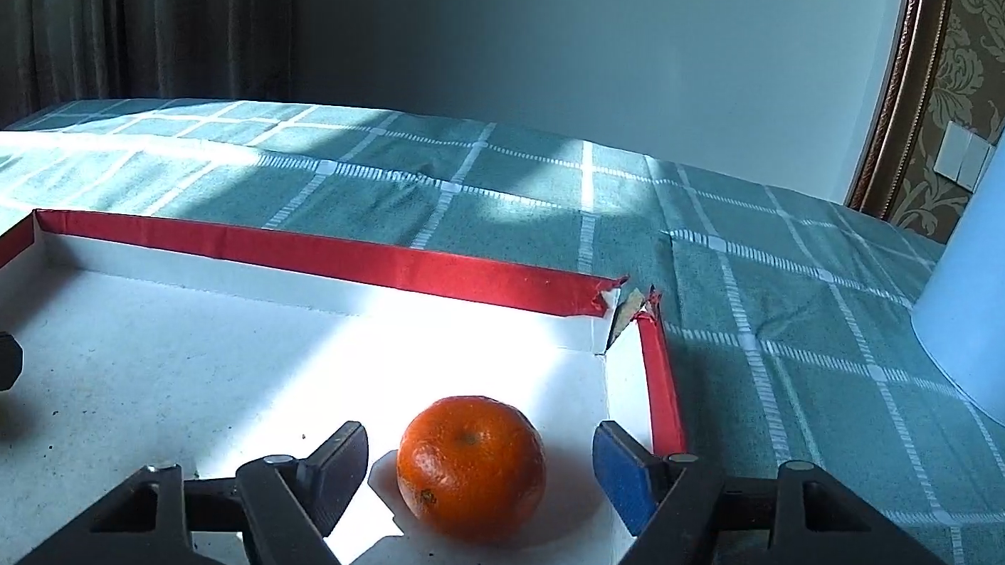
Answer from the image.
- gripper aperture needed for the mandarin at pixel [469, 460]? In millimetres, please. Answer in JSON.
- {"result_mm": 41}
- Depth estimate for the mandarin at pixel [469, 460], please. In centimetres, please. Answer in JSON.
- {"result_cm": 14}
